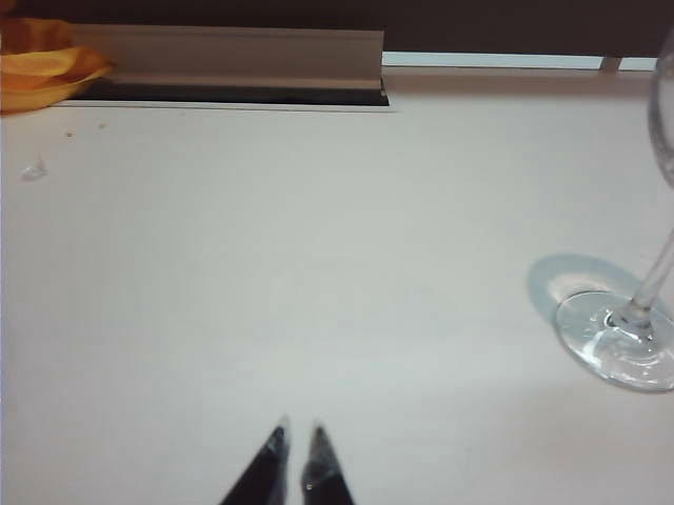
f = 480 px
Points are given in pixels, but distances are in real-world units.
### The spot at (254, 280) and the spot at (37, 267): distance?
The spot at (254, 280) and the spot at (37, 267) are 13.8 cm apart.

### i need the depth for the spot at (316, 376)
The camera sees the spot at (316, 376) at a depth of 24.5 cm.

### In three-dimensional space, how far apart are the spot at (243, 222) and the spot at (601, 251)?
The distance separating the spot at (243, 222) and the spot at (601, 251) is roughly 25.5 cm.

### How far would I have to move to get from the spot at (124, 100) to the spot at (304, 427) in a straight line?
As the crow flies, the spot at (124, 100) to the spot at (304, 427) is 44.4 cm.

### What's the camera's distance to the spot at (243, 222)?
The scene depth at the spot at (243, 222) is 35.0 cm.

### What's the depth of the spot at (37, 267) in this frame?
The scene depth at the spot at (37, 267) is 30.4 cm.

